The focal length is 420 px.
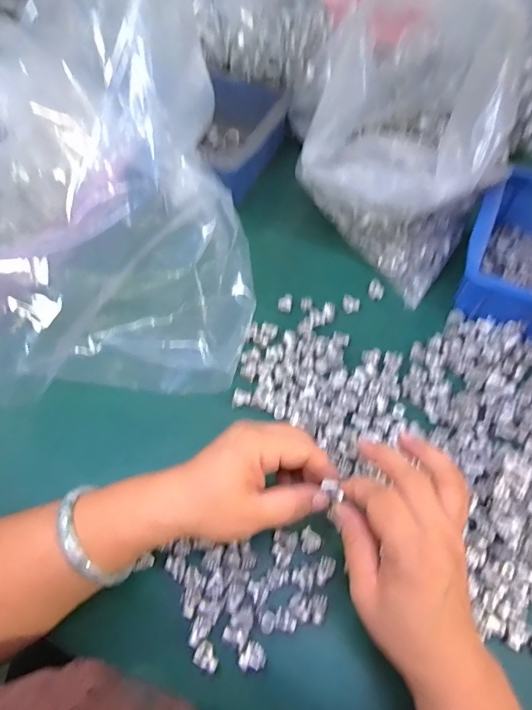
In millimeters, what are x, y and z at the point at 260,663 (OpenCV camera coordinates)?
(-4, 209, 286)

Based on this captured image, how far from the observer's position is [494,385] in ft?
1.285

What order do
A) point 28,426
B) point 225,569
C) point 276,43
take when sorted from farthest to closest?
point 276,43 > point 28,426 > point 225,569

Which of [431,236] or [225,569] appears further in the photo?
[431,236]

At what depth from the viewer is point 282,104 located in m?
0.531

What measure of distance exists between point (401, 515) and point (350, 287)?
12.12 inches

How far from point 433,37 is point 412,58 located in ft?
0.099

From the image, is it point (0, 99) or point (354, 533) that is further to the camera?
point (0, 99)

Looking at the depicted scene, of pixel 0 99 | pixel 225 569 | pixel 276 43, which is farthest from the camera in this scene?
pixel 276 43

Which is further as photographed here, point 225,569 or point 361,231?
point 361,231

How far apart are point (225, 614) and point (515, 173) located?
51.5cm

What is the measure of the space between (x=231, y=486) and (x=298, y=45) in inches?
20.95

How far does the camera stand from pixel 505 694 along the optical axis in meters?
0.233

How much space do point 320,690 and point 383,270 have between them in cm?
37.8

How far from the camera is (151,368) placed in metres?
0.415

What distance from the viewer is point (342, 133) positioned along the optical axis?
0.409m

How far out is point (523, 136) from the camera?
1.790ft

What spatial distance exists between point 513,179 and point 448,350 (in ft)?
0.714

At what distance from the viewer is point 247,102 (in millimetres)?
566

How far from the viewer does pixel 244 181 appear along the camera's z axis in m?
0.500

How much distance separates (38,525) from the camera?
273mm

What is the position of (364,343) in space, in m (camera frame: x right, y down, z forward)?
(0.102, -0.012, 0.438)

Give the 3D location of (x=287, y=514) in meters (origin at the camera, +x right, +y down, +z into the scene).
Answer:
(0.013, 0.102, 0.269)
